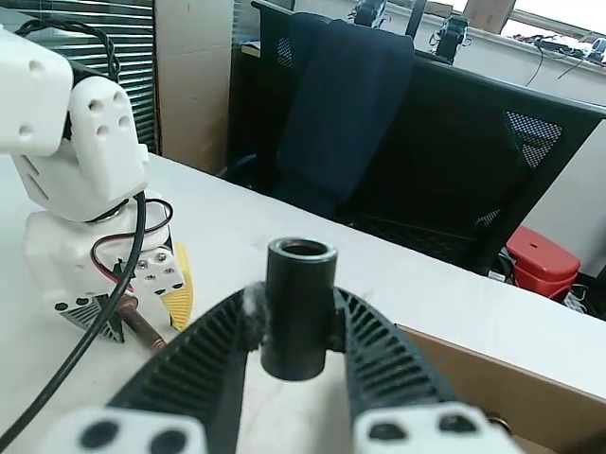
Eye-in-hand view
Q: Point x=433, y=118 nearer to the lens than point x=544, y=368?
A: no
Q: Compare point x=332, y=108 with point x=156, y=15: which one is closer to the camera? Answer in a sentence.
A: The closer one is point x=332, y=108.
Q: depth of point x=403, y=272
Tell me briefly.
A: About 0.457m.
Q: What depth does the camera see point x=404, y=43 at? Answer in a sentence.
A: The depth is 0.521m.
Q: What's the camera's distance to point x=251, y=230? Tell me briefly.
A: Depth: 0.440m.
Q: how far away is point x=332, y=108 from point x=251, y=230
Answer in a sentence.
A: They're about 0.209m apart.
